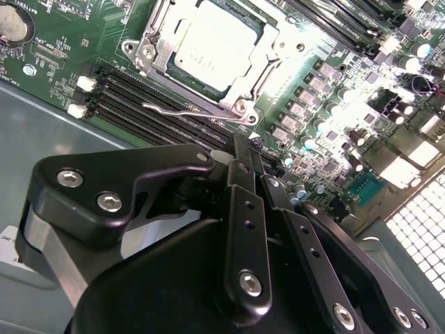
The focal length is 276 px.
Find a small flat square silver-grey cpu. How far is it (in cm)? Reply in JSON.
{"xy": [212, 45], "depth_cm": 16.7}
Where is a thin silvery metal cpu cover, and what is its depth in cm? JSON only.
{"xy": [167, 38], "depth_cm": 16.6}
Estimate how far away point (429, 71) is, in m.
0.182
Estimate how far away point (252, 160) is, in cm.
13.8
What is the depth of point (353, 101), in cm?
19.1
